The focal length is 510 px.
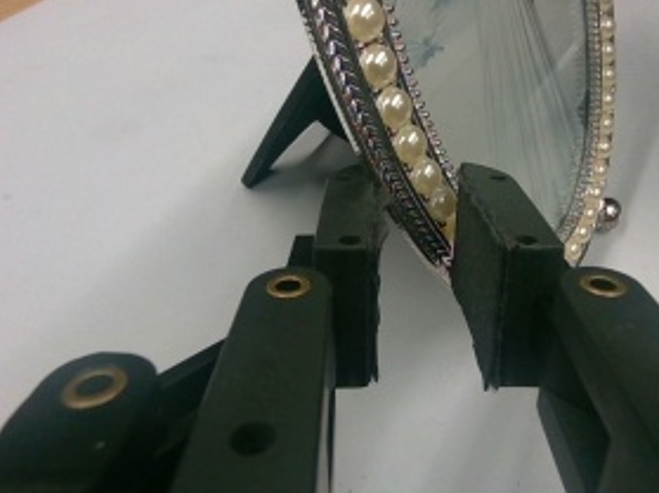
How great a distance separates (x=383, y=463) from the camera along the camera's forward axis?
14.2 cm

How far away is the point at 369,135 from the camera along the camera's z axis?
0.092 m

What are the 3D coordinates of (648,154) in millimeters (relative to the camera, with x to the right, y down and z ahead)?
(136, -39, 204)

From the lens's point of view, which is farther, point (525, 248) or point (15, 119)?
point (15, 119)

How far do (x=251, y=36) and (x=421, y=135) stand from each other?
0.228 metres

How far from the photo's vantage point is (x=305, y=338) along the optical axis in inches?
2.59

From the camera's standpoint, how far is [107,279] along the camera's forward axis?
0.192 m

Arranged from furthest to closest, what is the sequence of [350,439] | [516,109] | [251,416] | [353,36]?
[350,439], [516,109], [353,36], [251,416]

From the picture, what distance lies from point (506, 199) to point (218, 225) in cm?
13.6

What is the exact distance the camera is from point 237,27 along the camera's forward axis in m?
0.300

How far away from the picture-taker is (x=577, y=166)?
0.507ft

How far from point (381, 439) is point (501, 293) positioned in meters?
0.083

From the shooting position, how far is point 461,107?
10.9 cm

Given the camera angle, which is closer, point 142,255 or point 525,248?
point 525,248

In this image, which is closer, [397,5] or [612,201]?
[397,5]

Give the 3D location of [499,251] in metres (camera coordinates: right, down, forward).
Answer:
(0.026, 0.001, 0.077)

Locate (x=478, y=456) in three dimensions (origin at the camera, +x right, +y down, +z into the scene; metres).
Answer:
(0.041, 0.058, 0.140)

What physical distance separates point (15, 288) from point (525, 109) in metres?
0.182

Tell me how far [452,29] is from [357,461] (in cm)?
11.4

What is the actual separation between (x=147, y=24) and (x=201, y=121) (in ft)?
0.356

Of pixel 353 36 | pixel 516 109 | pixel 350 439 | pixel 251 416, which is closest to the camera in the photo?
pixel 251 416

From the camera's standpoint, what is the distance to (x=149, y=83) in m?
0.269

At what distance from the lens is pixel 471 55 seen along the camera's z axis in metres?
0.110
